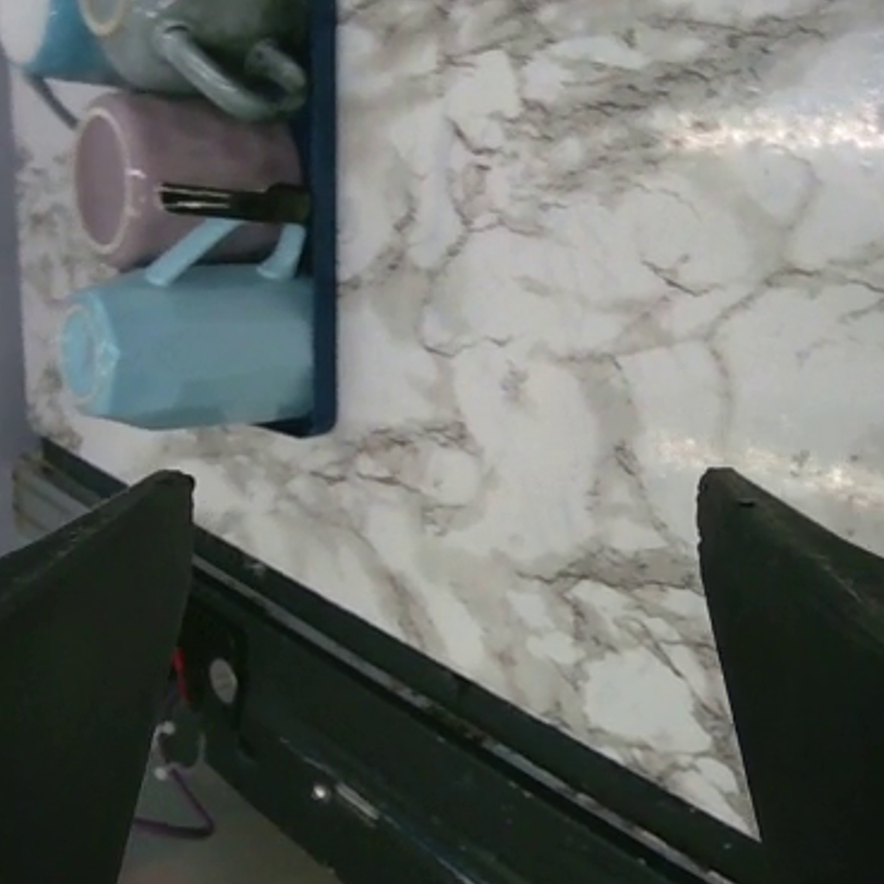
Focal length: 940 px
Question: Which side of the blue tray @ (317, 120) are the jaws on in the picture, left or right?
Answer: right

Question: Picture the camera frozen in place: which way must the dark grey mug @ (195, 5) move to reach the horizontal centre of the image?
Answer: right

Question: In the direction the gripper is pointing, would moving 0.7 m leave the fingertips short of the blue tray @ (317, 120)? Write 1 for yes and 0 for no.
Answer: 0

